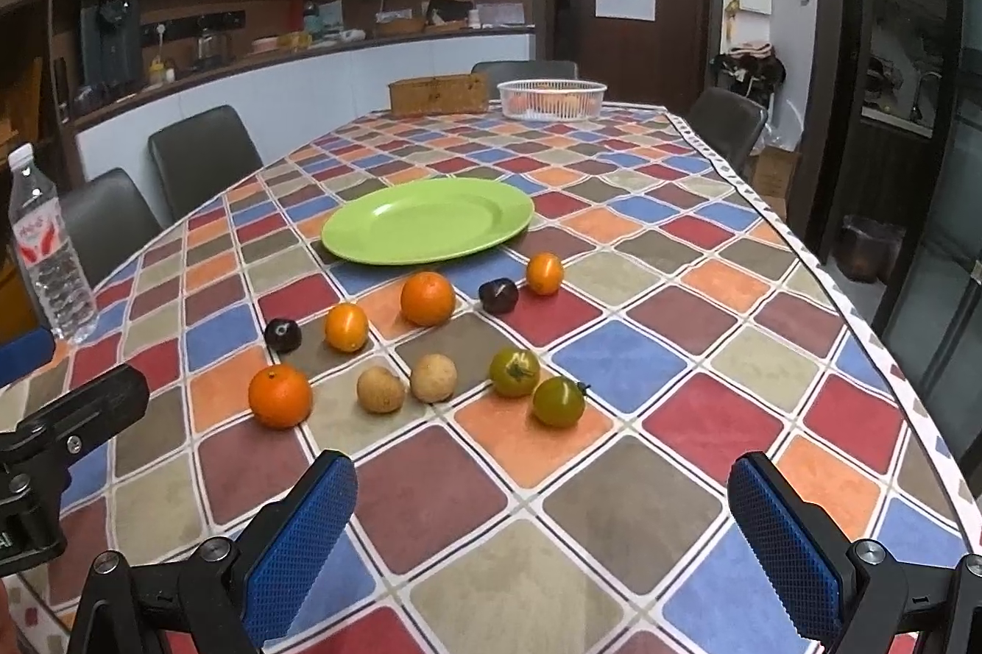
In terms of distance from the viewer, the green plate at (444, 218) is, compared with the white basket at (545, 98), closer.
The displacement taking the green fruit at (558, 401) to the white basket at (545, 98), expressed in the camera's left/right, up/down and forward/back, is 0 inches to the left, 21 inches up and 28 inches forward.
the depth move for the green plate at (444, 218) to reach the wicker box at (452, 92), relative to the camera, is farther
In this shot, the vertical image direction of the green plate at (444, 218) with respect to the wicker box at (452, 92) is down.
